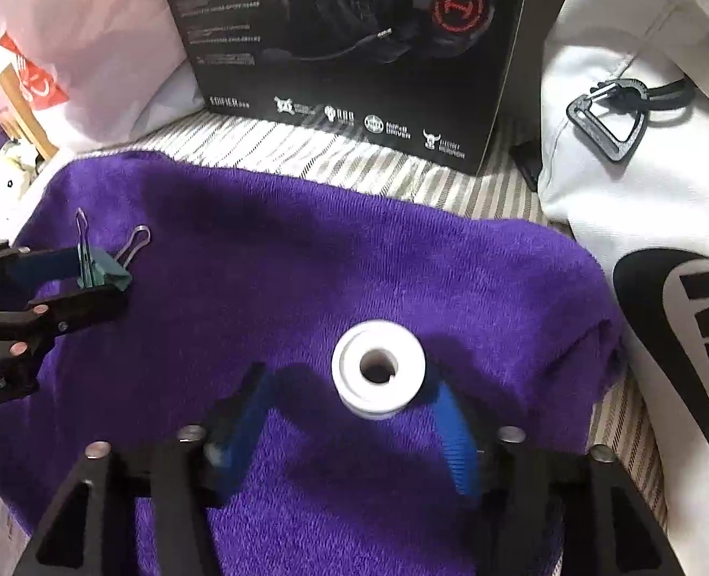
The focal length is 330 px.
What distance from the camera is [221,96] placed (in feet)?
0.65

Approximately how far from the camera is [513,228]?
0.11m

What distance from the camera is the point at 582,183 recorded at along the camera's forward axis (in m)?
0.12

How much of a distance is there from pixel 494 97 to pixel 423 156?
0.06 meters

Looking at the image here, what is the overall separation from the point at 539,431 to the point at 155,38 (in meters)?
0.31

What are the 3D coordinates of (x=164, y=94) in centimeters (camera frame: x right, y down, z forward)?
(-14.8, -15.0, 19.5)

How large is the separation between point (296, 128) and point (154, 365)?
6.67 inches

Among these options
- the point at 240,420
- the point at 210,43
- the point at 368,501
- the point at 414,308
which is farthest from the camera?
the point at 210,43

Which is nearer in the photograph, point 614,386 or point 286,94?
point 614,386

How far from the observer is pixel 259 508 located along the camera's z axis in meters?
0.10

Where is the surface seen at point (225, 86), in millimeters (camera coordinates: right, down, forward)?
(-91, -141, 189)

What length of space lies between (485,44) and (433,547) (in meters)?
0.20

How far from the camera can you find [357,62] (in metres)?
0.14

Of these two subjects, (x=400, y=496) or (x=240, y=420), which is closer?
(x=240, y=420)

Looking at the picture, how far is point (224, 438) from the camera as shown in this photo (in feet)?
0.24

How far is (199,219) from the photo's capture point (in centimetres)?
15.1

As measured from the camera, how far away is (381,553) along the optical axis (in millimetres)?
94

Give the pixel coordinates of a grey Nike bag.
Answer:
(667, 188)
